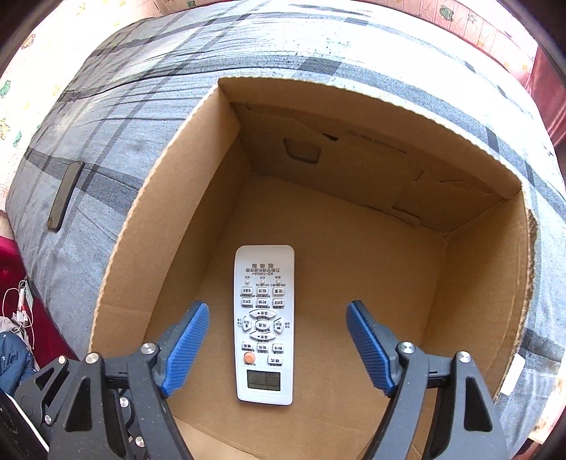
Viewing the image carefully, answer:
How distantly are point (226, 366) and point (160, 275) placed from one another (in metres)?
0.11

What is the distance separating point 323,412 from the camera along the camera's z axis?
0.15 meters

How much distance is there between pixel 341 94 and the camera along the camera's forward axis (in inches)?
3.78

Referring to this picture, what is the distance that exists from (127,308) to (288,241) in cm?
13.8

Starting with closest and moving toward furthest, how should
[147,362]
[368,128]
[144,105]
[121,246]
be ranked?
[147,362]
[121,246]
[368,128]
[144,105]

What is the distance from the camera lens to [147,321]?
0.376 feet

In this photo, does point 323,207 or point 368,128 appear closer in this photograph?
point 368,128

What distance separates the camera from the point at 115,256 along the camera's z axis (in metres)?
0.09

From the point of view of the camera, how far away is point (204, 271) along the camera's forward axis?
0.628 feet

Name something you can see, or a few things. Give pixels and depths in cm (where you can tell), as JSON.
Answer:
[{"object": "white remote", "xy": [263, 324], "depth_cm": 15.5}, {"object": "cardboard box", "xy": [474, 283]}]

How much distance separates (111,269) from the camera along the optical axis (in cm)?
8.6

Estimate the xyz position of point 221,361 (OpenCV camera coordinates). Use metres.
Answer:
(-0.051, 0.104, 0.172)

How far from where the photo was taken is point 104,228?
22.7 centimetres

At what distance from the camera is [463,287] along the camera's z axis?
0.12m

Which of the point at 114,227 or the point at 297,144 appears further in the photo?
the point at 114,227

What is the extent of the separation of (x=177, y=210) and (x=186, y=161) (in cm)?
2.9

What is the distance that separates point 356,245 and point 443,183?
9.3cm

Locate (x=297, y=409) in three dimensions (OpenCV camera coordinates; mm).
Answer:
(16, 146, 153)
